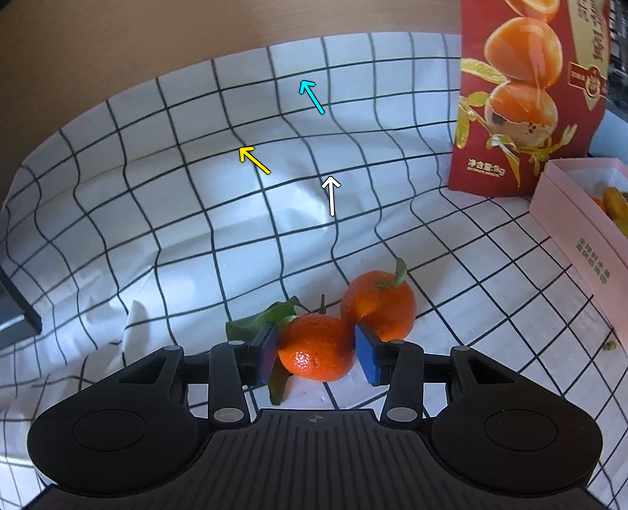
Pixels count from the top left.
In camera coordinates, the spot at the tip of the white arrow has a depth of 22.6cm.
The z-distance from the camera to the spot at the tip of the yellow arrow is 20.5cm.
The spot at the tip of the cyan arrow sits 22.2cm from the camera.
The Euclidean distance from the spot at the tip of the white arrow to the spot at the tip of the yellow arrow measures 7.3cm.
